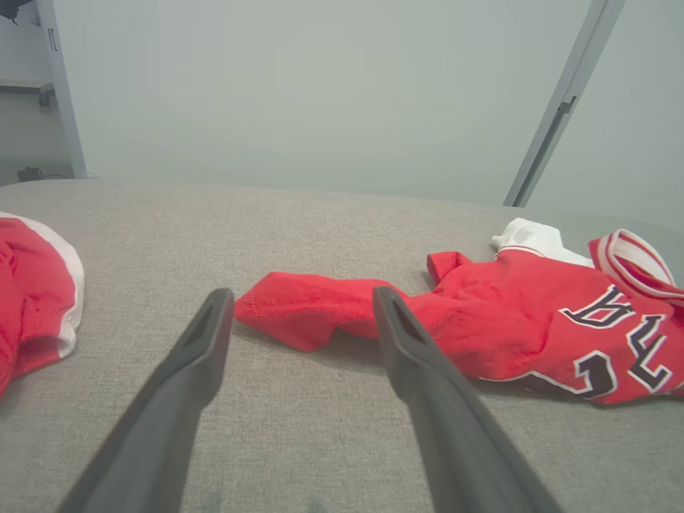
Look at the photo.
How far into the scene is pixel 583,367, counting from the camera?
That's 0.220 metres.
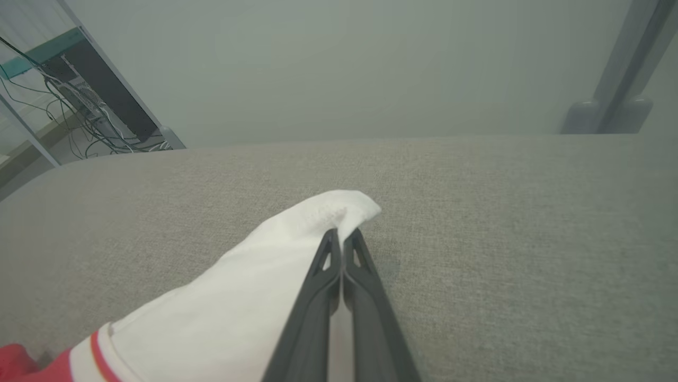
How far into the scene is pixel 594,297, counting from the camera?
That's 0.107 metres.
